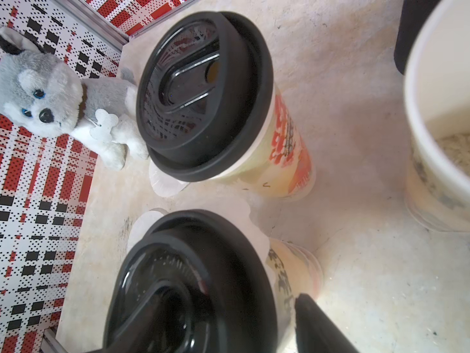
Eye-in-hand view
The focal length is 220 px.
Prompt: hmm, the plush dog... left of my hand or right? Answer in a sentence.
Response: From the hand's current position, the plush dog is to the left.

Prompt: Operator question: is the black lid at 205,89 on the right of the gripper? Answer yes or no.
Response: no

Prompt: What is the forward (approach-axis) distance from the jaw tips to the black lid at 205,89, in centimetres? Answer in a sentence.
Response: The remaining forward travel before the fingers are even with the black lid at 205,89 is 4.3 cm.

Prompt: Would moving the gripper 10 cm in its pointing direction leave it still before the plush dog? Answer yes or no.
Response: yes

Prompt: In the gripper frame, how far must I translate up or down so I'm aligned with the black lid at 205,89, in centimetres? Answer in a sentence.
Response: The gripper's vertical error to the black lid at 205,89, expressed in its own frame, is 8.2 cm up.

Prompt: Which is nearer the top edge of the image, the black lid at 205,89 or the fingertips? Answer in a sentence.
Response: The black lid at 205,89 is closer to the top edge than the fingertips.

